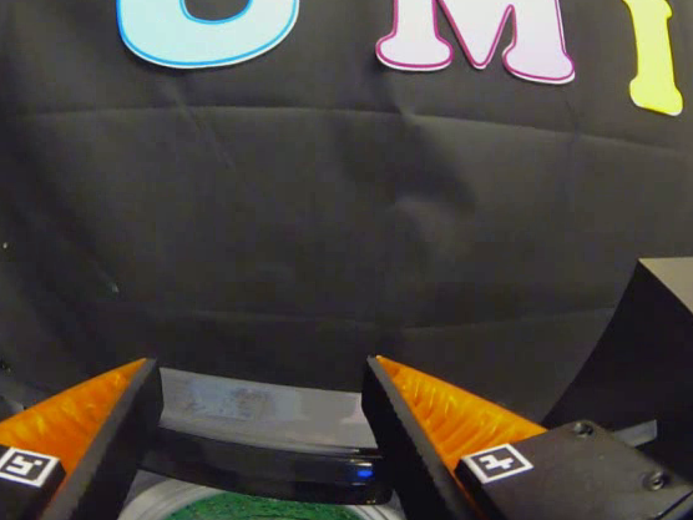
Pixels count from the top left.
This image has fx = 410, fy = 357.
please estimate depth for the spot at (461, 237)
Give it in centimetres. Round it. 66 cm from the camera.
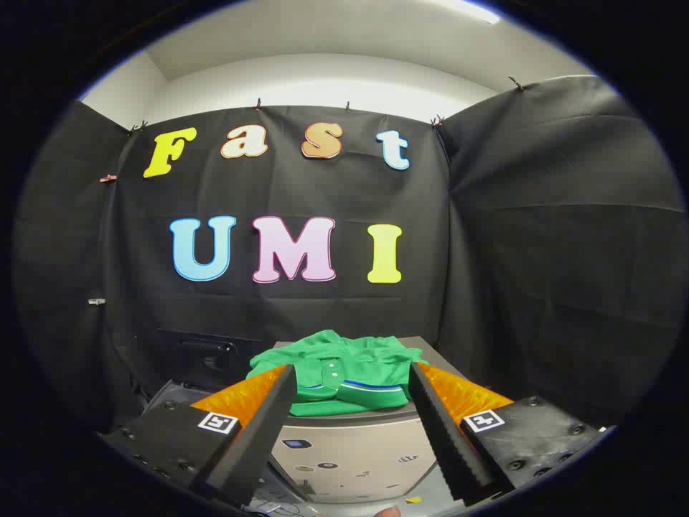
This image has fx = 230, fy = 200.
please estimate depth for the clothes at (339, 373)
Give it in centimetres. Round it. 35 cm from the camera.
